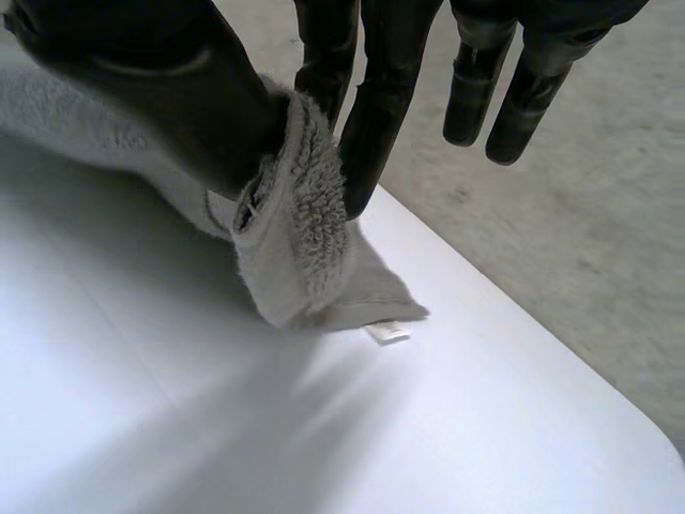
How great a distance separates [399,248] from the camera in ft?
1.883

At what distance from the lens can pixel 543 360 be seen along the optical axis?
0.536m

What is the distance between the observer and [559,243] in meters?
0.604

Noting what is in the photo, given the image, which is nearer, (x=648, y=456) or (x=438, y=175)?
(x=648, y=456)

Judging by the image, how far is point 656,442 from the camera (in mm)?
536

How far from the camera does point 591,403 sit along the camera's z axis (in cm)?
51.9

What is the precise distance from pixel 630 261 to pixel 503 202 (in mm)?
184

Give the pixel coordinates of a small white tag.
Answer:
[386,332]

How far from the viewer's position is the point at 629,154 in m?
0.544

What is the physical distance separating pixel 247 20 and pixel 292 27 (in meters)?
0.112

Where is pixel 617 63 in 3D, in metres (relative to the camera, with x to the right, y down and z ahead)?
(0.356, -0.243, 0.535)

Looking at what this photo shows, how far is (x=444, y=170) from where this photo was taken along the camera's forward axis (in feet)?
2.196

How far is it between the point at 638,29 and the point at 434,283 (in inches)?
15.88

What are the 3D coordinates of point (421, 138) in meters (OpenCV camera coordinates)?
(0.133, -0.185, 0.679)

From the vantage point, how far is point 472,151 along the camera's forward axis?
64.3 cm

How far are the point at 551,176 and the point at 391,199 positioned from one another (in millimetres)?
241
